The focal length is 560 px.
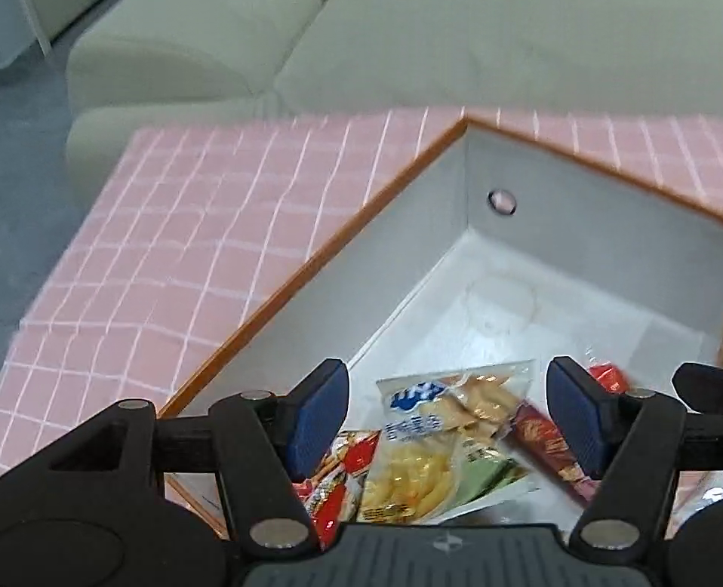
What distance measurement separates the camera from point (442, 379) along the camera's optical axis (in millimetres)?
292

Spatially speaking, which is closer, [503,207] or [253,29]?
[503,207]

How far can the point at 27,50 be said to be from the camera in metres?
1.774

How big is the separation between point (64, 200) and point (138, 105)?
2.231 feet

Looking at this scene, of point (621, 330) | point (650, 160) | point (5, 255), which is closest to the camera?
point (621, 330)

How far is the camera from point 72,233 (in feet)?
3.731

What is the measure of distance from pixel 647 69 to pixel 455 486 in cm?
55.6

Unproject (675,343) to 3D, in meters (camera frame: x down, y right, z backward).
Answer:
(0.040, 0.222, -0.357)

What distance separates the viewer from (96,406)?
389mm

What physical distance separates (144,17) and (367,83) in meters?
0.350

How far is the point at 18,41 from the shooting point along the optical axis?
1721 millimetres

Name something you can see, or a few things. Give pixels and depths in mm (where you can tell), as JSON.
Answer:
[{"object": "pale green sofa", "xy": [519, 49], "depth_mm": 614}, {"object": "clear cracker bag", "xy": [451, 401]}, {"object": "orange-rimmed box", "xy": [595, 178], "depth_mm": 331}, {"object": "dark red bar", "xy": [545, 444], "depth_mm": 319}]

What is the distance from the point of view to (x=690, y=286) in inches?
13.08

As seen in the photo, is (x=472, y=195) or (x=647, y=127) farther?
(x=647, y=127)

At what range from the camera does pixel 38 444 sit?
1.250 ft

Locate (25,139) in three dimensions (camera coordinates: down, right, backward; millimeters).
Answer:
(-429, -1048, -1457)

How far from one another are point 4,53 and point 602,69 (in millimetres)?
2080

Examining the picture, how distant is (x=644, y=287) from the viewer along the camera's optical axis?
36.3 cm
